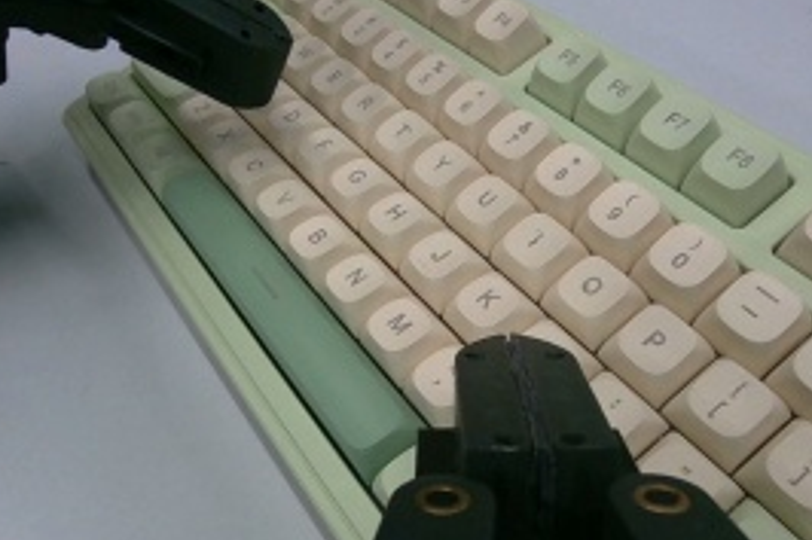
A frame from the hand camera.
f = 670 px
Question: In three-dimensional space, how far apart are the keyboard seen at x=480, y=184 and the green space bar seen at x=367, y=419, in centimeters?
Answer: 6.9 cm

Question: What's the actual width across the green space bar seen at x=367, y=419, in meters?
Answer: 0.017 m

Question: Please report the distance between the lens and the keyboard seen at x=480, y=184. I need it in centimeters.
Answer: 17.1 cm

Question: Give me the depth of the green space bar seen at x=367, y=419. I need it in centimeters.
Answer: 14.5 cm

